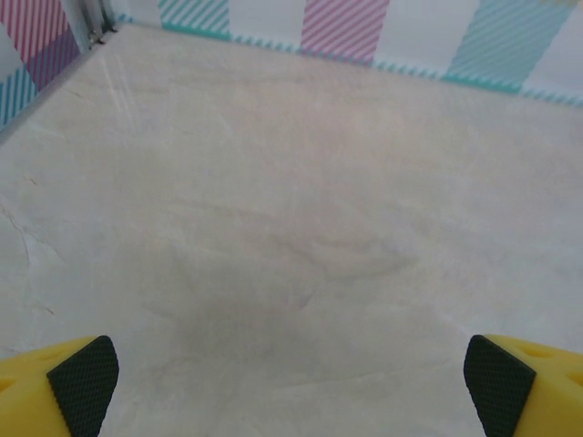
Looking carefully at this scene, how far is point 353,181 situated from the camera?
287 millimetres

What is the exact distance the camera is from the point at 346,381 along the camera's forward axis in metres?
0.20

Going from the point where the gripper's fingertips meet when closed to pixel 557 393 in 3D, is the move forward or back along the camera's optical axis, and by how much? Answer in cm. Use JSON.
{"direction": "back", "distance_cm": 3.0}

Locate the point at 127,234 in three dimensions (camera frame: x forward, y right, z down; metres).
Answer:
(0.241, -0.108, 0.010)

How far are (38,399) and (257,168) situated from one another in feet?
0.77

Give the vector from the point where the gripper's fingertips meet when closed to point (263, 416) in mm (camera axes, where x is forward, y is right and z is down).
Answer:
(91, -12, 67)

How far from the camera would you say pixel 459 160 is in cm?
31.3

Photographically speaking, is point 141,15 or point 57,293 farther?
point 141,15

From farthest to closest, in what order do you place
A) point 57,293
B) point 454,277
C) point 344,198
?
point 344,198 → point 454,277 → point 57,293

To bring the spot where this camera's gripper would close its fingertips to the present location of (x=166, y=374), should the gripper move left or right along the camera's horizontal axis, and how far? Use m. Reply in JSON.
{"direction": "left", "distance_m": 0.066}

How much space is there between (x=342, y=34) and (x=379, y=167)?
0.19m

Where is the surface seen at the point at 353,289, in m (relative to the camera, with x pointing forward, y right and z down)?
(0.231, 0.044, 0.045)

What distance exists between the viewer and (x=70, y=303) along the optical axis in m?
0.21

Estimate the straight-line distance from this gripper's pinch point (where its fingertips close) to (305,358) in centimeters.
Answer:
11.9

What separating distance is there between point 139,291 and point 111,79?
233 millimetres

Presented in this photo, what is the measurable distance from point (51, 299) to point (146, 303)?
5.6cm

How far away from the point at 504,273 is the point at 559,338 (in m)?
0.05

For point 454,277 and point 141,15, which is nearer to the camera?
point 454,277

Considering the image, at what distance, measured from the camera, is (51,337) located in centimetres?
19.8

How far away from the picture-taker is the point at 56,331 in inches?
7.87

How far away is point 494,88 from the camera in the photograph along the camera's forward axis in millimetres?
411

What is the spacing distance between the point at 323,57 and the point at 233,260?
0.967 ft

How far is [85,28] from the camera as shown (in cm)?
41.8

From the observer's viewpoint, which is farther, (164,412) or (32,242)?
(32,242)

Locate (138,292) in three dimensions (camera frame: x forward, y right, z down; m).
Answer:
(0.217, -0.091, 0.045)

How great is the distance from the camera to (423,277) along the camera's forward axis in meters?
0.24

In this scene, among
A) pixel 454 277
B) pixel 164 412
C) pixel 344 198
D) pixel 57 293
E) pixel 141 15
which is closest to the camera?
pixel 164 412
